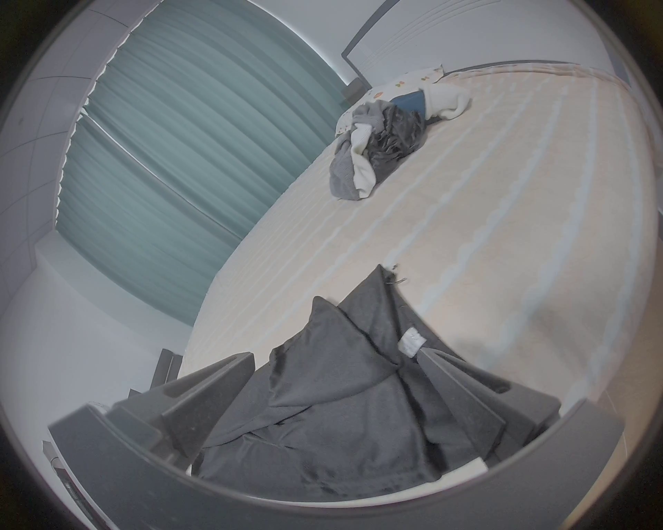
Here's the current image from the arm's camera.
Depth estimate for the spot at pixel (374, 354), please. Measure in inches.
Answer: 6.0 in.
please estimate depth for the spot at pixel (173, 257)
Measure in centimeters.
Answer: 154.7 cm.
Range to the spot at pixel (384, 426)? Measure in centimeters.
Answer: 10.8 cm.
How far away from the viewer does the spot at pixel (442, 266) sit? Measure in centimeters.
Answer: 16.7 cm.
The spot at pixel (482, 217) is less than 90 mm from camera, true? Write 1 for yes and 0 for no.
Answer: 0
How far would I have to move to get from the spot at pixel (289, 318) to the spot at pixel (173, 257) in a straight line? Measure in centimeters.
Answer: 206.6 cm.
